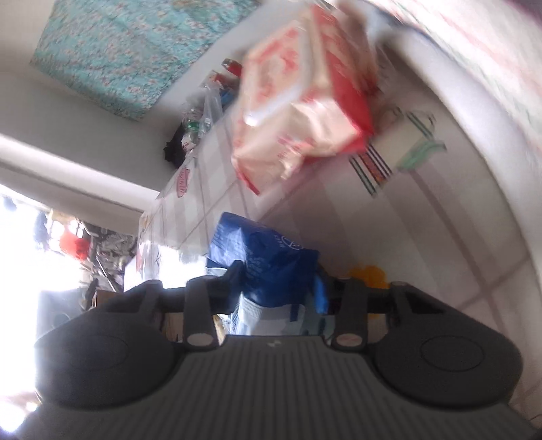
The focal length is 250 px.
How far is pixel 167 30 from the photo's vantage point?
43.26 inches

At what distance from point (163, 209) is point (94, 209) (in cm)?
151.5

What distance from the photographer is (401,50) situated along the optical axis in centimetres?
14.4

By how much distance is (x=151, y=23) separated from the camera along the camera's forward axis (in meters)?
1.025

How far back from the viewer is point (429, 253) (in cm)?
12.5

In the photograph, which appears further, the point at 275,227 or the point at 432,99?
the point at 275,227

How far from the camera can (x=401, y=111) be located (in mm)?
160

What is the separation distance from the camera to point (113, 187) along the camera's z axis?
1.544m

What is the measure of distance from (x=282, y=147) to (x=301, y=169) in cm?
3.1

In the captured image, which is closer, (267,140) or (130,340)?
(130,340)

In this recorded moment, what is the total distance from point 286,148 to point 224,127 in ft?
0.726

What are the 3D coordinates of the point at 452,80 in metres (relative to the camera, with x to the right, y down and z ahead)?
(0.104, -0.076, 0.106)

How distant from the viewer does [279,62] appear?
200 millimetres

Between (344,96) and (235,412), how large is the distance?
6.93 inches

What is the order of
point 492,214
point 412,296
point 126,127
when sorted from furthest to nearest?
point 126,127 > point 492,214 > point 412,296

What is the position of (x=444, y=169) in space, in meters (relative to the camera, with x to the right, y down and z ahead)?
(0.104, -0.026, 0.130)

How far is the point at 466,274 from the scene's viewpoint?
0.348ft

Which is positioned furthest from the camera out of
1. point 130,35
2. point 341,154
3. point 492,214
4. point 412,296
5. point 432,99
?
point 130,35

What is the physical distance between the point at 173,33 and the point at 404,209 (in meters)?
1.585

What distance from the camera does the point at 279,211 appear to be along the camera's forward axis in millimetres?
218

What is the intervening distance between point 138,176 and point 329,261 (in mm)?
1796

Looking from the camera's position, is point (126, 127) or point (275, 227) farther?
point (126, 127)

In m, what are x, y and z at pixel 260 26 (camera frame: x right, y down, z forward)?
(-0.085, -1.036, 1.149)
